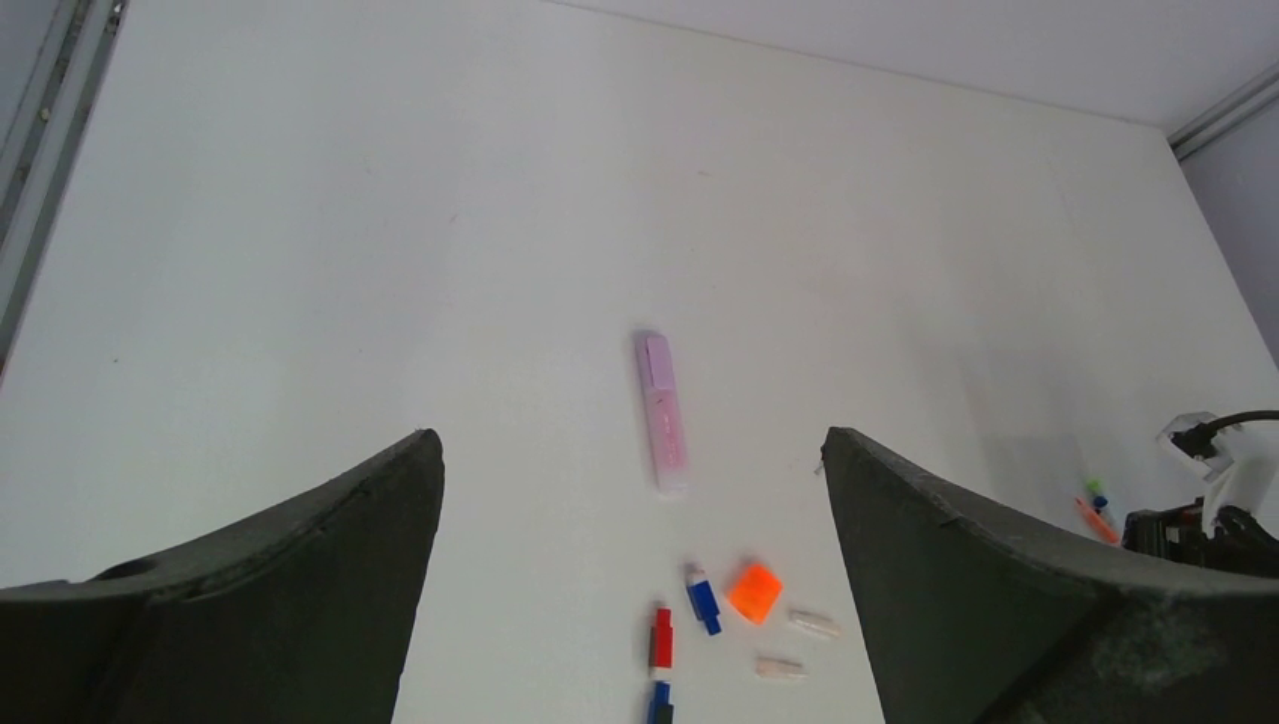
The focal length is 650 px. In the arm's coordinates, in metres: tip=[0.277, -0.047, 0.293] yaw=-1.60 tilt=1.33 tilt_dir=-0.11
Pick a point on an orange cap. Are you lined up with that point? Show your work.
Orange cap: pixel (756, 589)
Where the gripper would land if it went straight down: (508, 582)
Error right in the image ≈ 0.163 m
Error up in the image ≈ 0.000 m
Image right, in the arm's axes = (cos(yaw), sin(yaw)) = (cos(-1.60), sin(-1.60)) = (-0.029, -1.000)
Image up, in the arm's axes = (-sin(yaw), cos(yaw)) = (1.000, -0.029)
Move = error right × image right + error up × image up = 0.163 × (-0.029, -1.000) + 0.000 × (1.000, -0.029) = (-0.005, -0.163) m
Goal = tip + move = (0.277, -0.047) + (-0.005, -0.163) = (0.272, -0.210) m
Distance to move = √((-0.005)² + (-0.163)²) = 0.163 m
Lined up (within 0.02 m)? 0.163 ≥ 0.02, so no
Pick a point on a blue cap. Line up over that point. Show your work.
Blue cap: pixel (703, 598)
Where the gripper would land if it went straight down: (508, 582)
Error right in the image ≈ 0.123 m
Error up in the image ≈ -0.007 m
Image right, in the arm's axes = (cos(yaw), sin(yaw)) = (cos(-1.60), sin(-1.60)) = (-0.029, -1.000)
Image up, in the arm's axes = (-sin(yaw), cos(yaw)) = (1.000, -0.029)
Move = error right × image right + error up × image up = 0.123 × (-0.029, -1.000) + (-0.007) × (1.000, -0.029) = (-0.011, -0.123) m
Goal = tip + move = (0.277, -0.047) + (-0.011, -0.123) = (0.266, -0.170) m
Distance to move = √((-0.011)² + (-0.123)²) = 0.123 m
Lined up to begin with (within 0.02 m)? 0.123 ≥ 0.02, so no
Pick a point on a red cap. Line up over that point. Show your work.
Red cap: pixel (661, 640)
Where the gripper would land if it went straight down: (508, 582)
Error right in the image ≈ 0.095 m
Error up in the image ≈ -0.032 m
Image right, in the arm's axes = (cos(yaw), sin(yaw)) = (cos(-1.60), sin(-1.60)) = (-0.029, -1.000)
Image up, in the arm's axes = (-sin(yaw), cos(yaw)) = (1.000, -0.029)
Move = error right × image right + error up × image up = 0.095 × (-0.029, -1.000) + (-0.032) × (1.000, -0.029) = (-0.035, -0.094) m
Goal = tip + move = (0.277, -0.047) + (-0.035, -0.094) = (0.242, -0.141) m
Distance to move = √((-0.035)² + (-0.094)²) = 0.100 m
Lined up to begin with (within 0.02 m)? 0.100 ≥ 0.02, so no
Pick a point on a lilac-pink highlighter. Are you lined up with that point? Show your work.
Lilac-pink highlighter: pixel (661, 412)
Where the gripper would land if it went straight down: (508, 582)
Error right in the image ≈ 0.097 m
Error up in the image ≈ 0.118 m
Image right, in the arm's axes = (cos(yaw), sin(yaw)) = (cos(-1.60), sin(-1.60)) = (-0.029, -1.000)
Image up, in the arm's axes = (-sin(yaw), cos(yaw)) = (1.000, -0.029)
Move = error right × image right + error up × image up = 0.097 × (-0.029, -1.000) + 0.118 × (1.000, -0.029) = (0.115, -0.100) m
Goal = tip + move = (0.277, -0.047) + (0.115, -0.100) = (0.392, -0.147) m
Distance to move = √(0.115² + (-0.100)²) = 0.152 m
Lined up (within 0.02 m)? 0.152 ≥ 0.02, so no
